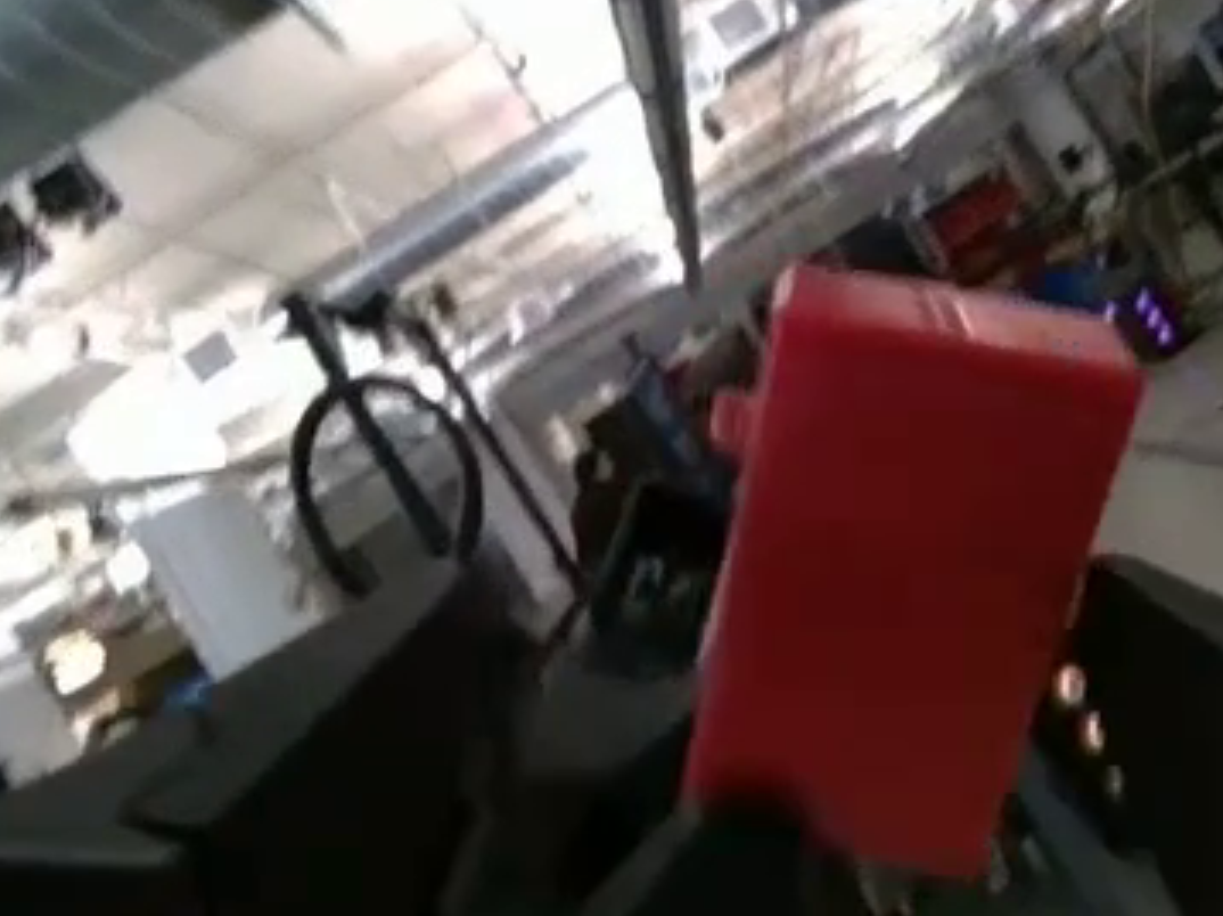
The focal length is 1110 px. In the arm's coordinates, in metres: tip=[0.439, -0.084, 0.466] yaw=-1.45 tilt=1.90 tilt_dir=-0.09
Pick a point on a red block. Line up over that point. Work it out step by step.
Red block: at (930, 428)
Where the gripper would land: (792, 605)
Error right in the image ≈ 0.019 m
Error up in the image ≈ -0.009 m, after correcting for the viewing angle (in raw pixels, the point is above the landing spot)
Image right, in the arm's axes = (cos(yaw), sin(yaw)) = (cos(-1.45), sin(-1.45)) = (0.121, -0.993)
Image up, in the arm's axes = (-sin(yaw), cos(yaw)) = (0.993, 0.121)
Move = error right × image right + error up × image up = 0.019 × (0.121, -0.993) + (-0.009) × (0.993, 0.121) = (-0.007, -0.020) m
New position = tip + move = (0.439, -0.084) + (-0.007, -0.020) = (0.432, -0.104) m
Distance to move = √((-0.007)² + (-0.020)²) = 0.021 m
Lined up before moving (within 0.02 m)? 0.021 ≥ 0.02, so no
